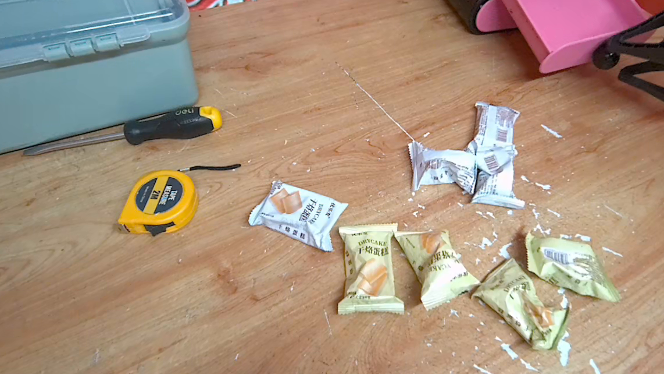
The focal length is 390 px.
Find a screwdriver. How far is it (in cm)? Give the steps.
Location: (193, 122)
Endpoints: (24, 150), (221, 117)
Apparent size = sqrt((221 - 24)^2 + (150 - 117)^2) = 200 px
Real size ≈ 20.3 cm
Depth = focal length * real size / apparent size = 390 * 20.3 / 200 = 39.6 cm
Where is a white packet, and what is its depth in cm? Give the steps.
Location: (294, 211)
Endpoints: (261, 201), (333, 226)
Apparent size = sqrt((333 - 261)^2 + (226 - 201)^2) = 76 px
Real size ≈ 7.4 cm
Depth = focal length * real size / apparent size = 390 * 7.4 / 76 = 38.0 cm
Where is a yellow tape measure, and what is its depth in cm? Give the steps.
Location: (162, 204)
Endpoints: (128, 199), (197, 207)
Apparent size = sqrt((197 - 128)^2 + (207 - 199)^2) = 69 px
Real size ≈ 6.2 cm
Depth = focal length * real size / apparent size = 390 * 6.2 / 69 = 35.0 cm
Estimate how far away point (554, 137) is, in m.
0.470
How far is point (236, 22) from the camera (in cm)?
57.2
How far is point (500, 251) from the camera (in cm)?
37.3
